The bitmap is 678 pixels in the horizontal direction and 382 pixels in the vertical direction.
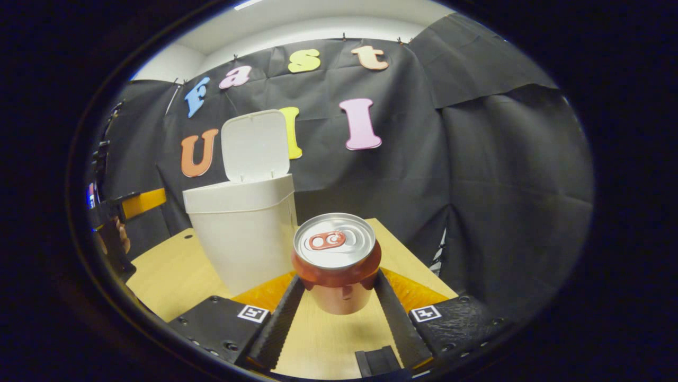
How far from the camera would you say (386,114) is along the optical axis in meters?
0.719

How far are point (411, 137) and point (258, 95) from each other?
0.867 metres

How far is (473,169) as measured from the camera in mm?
578

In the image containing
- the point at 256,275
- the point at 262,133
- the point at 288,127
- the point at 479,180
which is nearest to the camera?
the point at 256,275

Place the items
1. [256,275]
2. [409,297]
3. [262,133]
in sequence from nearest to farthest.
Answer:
[409,297] < [256,275] < [262,133]

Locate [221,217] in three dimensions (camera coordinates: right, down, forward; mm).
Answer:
(-195, 38, 223)

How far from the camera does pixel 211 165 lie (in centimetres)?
71.9

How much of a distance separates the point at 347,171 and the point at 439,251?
77.2cm

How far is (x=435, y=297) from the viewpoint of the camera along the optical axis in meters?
0.074

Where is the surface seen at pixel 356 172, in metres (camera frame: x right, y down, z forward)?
(0.071, -0.130, 0.777)

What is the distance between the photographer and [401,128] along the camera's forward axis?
743mm

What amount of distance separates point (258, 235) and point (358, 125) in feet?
2.271

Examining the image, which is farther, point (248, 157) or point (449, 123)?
point (449, 123)

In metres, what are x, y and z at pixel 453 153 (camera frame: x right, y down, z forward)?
(0.549, -0.243, 0.669)

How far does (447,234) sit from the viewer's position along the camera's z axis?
2.610 feet

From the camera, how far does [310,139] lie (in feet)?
2.465

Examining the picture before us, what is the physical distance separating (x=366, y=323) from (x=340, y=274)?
0.817 feet

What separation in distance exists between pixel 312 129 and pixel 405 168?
502mm

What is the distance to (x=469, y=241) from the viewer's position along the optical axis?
0.642 meters

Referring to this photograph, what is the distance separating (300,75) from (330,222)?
1008 millimetres

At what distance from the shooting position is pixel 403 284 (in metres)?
0.100

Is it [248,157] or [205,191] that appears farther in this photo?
[248,157]

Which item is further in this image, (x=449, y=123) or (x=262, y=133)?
(x=449, y=123)
